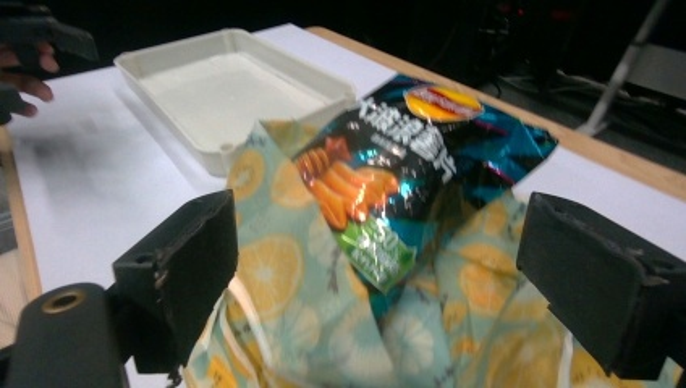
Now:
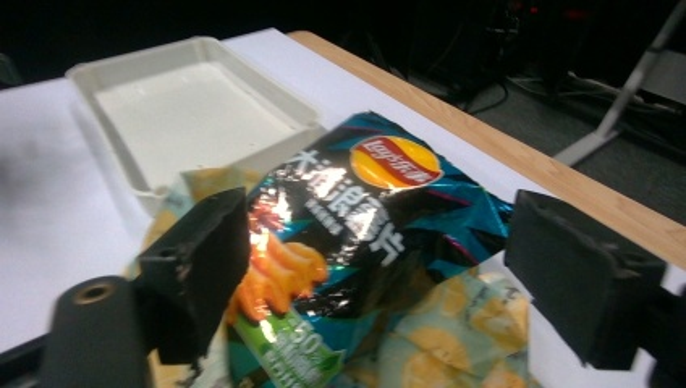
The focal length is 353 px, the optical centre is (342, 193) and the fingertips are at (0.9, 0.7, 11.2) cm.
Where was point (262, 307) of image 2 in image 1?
[345, 219]
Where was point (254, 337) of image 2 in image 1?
[342, 240]
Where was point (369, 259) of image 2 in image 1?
[432, 174]
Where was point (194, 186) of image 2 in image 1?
[269, 132]
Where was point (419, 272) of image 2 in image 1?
[464, 199]
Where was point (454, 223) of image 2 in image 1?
[495, 151]
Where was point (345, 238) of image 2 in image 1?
[411, 159]
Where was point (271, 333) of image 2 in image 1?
[354, 237]
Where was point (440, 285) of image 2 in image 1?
[481, 210]
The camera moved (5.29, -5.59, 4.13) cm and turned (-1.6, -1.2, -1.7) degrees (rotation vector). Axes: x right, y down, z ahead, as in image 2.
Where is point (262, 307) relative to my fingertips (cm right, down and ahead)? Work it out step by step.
Same point in image 1: (345, 219)
Lens distortion: small
Corrected for the turn = (345, 219) rotated by (1.6, 1.2, 1.7) degrees = (352, 209)
Shift in y = 209 − 307 = -98 px
Pixels from centre = 209 − 193 = 16 px
Depth = (focal length × move down − pixels from centre × move ahead) / shift = (353 × (-5.59) − 16 × 4.13) / (-98) = (-1973.27 − 66.08) / (-98) = -2039.35 / (-98) = 20.8 cm
Right of the camera = (x − centre x) × depth / focal length = (262 − 342) × 20.8 / 353 = -4.7 cm
Down from the camera = (y − centre y) × depth / focal length = (307 − 193) × 20.8 / 353 = 6.7 cm
From the fingertips = (right, down, depth) − fingertips = (-4.7, 6.7, 20.8) − (0.9, 0.7, 11.2) = (-5.6, 6.0, 9.6) cm
Between the fingers? no
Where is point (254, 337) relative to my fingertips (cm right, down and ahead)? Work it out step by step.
Same point in image 1: (342, 240)
Lens distortion: small
Corrected for the turn = (342, 240) rotated by (1.6, 1.2, 1.7) degrees = (348, 230)
Shift in y = 230 − 337 = -107 px
Pixels from centre = 230 − 193 = 37 px
Depth = (focal length × move down − pixels from centre × move ahead) / shift = (353 × (-5.59) − 37 × 4.13) / (-107) = (-1973.27 − 152.81) / (-107) = -2126.08 / (-107) = 19.9 cm
Right of the camera = (x − centre x) × depth / focal length = (254 − 342) × 19.9 / 353 = -5.0 cm
Down from the camera = (y − centre y) × depth / focal length = (337 − 193) × 19.9 / 353 = 8.1 cm
From the fingertips = (right, down, depth) − fingertips = (-5.0, 8.1, 19.9) − (0.9, 0.7, 11.2) = (-5.9, 7.4, 8.7) cm
Between the fingers? no
